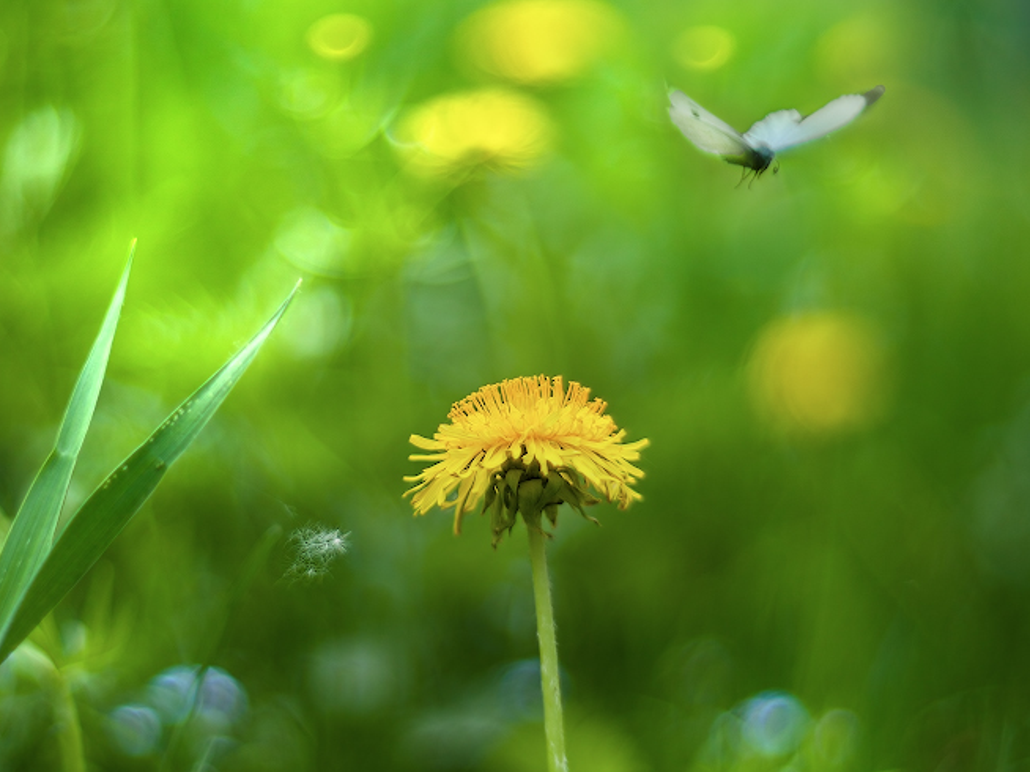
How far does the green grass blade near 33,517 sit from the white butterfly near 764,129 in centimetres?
Approx. 16.7 centimeters.

